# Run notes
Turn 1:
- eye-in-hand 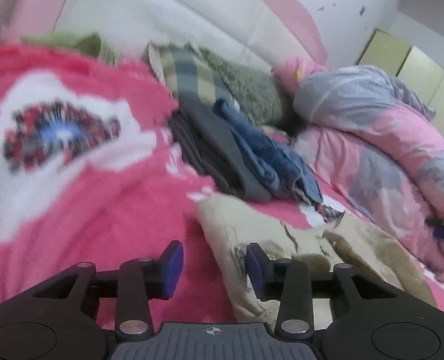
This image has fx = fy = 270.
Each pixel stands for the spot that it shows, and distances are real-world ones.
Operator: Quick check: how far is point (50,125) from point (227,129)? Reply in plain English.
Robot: The actual distance between point (50,125) and point (227,129) is close to 23.8 centimetres.
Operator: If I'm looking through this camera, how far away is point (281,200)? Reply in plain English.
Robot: The range from the camera to point (281,200) is 39.0 centimetres.
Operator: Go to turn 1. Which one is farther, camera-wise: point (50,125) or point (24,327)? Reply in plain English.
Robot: Seen from the camera, of point (50,125) and point (24,327) the further one is point (50,125).
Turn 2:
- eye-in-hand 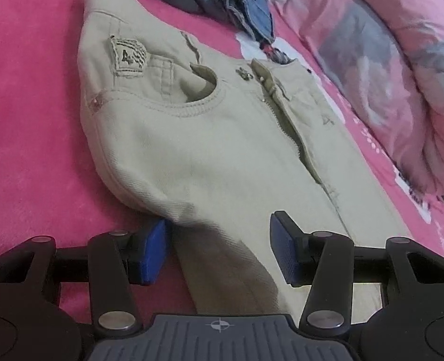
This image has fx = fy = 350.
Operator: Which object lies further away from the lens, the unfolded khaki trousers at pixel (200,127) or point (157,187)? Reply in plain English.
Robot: Between the unfolded khaki trousers at pixel (200,127) and point (157,187), the greater distance from the camera belongs to the unfolded khaki trousers at pixel (200,127).
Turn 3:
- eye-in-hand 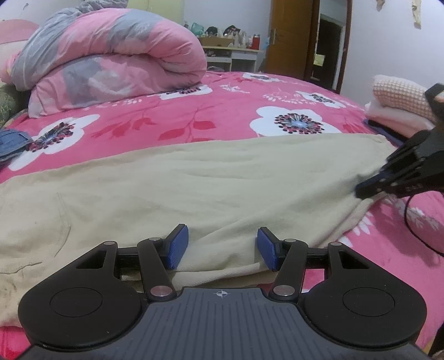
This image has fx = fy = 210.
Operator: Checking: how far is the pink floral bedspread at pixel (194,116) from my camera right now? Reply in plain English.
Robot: The pink floral bedspread at pixel (194,116) lies at roughly 45.2 centimetres from the camera.
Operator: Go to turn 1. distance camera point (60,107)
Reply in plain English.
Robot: From the lens, point (60,107) is about 24.3 centimetres away.
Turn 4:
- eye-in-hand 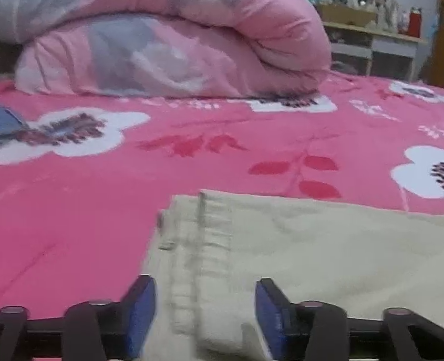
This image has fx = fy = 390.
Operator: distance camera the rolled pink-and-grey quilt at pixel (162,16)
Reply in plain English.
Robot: From the viewpoint of this photo, the rolled pink-and-grey quilt at pixel (162,16) is 73.7 centimetres away.
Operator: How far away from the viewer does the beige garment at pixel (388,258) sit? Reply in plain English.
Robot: The distance between the lens and the beige garment at pixel (388,258) is 25.5 centimetres.
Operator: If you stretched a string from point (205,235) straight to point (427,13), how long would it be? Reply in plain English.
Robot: The vector from point (205,235) to point (427,13) has a length of 243.8 centimetres.
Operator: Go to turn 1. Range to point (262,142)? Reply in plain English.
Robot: Looking through the camera, point (262,142) is about 39.9 centimetres away.
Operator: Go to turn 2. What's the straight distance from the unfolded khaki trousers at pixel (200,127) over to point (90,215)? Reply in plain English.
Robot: The direct distance between the unfolded khaki trousers at pixel (200,127) and point (90,215) works out to 9.0 centimetres.
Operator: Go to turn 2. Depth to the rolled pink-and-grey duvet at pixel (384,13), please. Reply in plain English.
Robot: Measured from the camera, the rolled pink-and-grey duvet at pixel (384,13) is 62.7 centimetres away.
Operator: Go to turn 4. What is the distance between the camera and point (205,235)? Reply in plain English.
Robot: Along the camera's viewing axis, point (205,235) is 24.7 centimetres out.
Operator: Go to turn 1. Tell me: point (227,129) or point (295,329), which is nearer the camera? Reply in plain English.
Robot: Between point (227,129) and point (295,329), the lens is nearest to point (295,329).
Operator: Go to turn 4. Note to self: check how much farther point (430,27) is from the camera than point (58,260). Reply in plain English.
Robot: Relative to the camera, point (430,27) is deeper than point (58,260) by 180.0 centimetres.
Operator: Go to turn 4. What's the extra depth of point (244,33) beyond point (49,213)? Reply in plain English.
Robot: Subtracting the depth of point (49,213) from that of point (244,33) gives 42.3 centimetres.
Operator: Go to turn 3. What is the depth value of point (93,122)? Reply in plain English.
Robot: Point (93,122) lies at roughly 42.1 centimetres from the camera.
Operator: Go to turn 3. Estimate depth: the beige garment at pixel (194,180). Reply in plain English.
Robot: The beige garment at pixel (194,180) has a depth from the camera of 23.7 centimetres.
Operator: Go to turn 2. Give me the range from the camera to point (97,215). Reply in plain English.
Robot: The z-distance from the camera to point (97,215) is 14.7 centimetres.
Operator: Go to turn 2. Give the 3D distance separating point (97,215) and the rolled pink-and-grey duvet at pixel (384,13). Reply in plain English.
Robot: The distance separating point (97,215) and the rolled pink-and-grey duvet at pixel (384,13) is roughly 72.2 centimetres.
